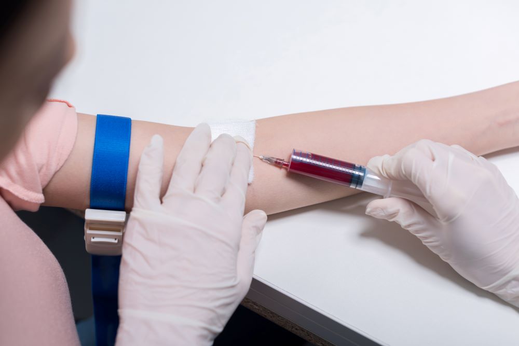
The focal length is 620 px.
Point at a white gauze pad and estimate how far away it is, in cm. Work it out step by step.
Location: (235, 131)
Edges: (217, 120), (254, 170)
Apparent size = √((254 − 217)² + (170 − 120)²) = 62 px
Physical size ≈ 4.8 cm
Distance = focal length × physical size / apparent size = 620 × 4.8 / 62 = 48.0 cm
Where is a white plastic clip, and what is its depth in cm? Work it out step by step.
Location: (104, 231)
Edges: (104, 210), (104, 254)
Apparent size = 254 − 210 = 44 px
Physical size ≈ 3.2 cm
Distance = focal length × physical size / apparent size = 620 × 3.2 / 44 = 45.1 cm
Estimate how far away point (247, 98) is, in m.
0.527
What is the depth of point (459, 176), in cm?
43.7
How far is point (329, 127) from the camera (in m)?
0.492
